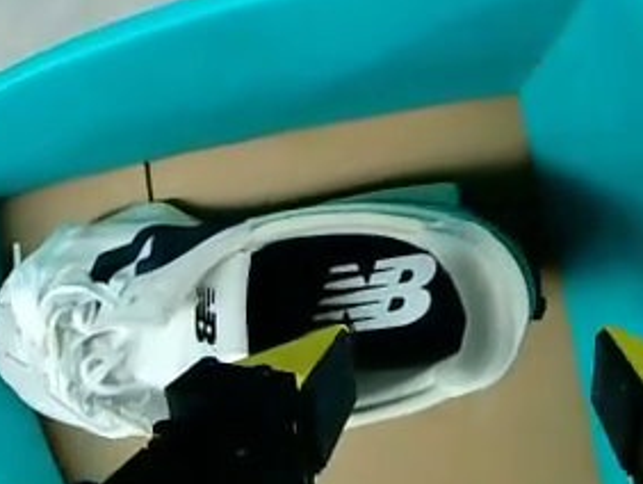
1. What is the distance between the camera and pixel 90,297 (inches)? Say it as you would aloud.
seven inches
2. Which one's nearer, pixel 199,186 or pixel 562,5?
pixel 562,5
3. Estimate the distance between the camera and pixel 486,423. I need it in inches. Say it as you would aloud.
nine inches
4. Need depth of pixel 322,113 from the camera. I need it in inches. Say it as you would aloud.
nine inches
